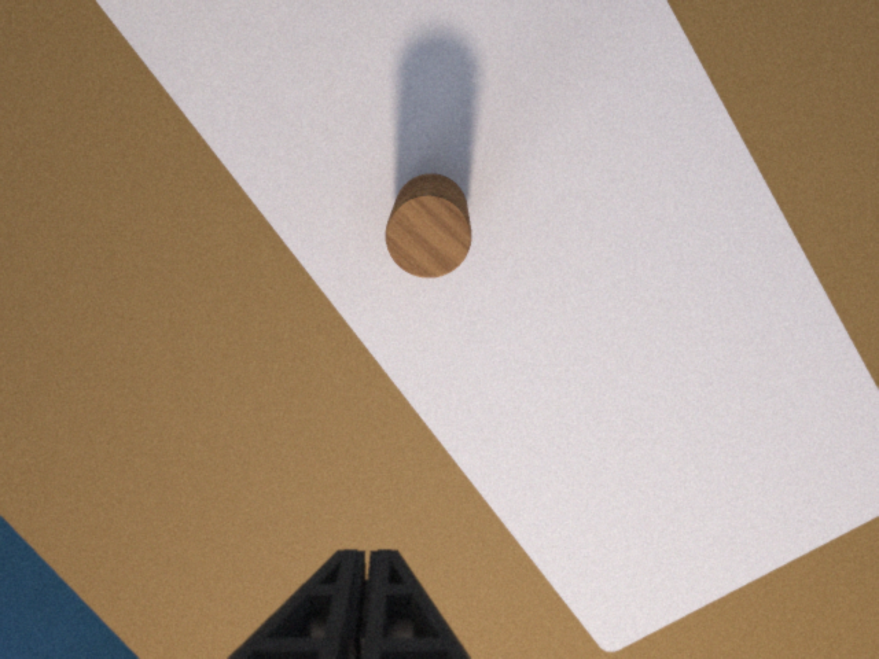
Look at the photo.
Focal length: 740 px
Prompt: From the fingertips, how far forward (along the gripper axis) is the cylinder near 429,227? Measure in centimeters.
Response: 23.3

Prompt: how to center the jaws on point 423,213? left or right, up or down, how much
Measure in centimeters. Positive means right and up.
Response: [+0.7, +0.5]

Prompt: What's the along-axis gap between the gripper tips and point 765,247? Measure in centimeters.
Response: 29.5

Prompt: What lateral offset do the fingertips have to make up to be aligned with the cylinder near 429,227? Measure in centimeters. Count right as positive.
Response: +1.0

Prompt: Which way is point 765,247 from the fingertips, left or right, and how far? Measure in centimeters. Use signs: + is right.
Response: +19.6

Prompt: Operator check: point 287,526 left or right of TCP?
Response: left

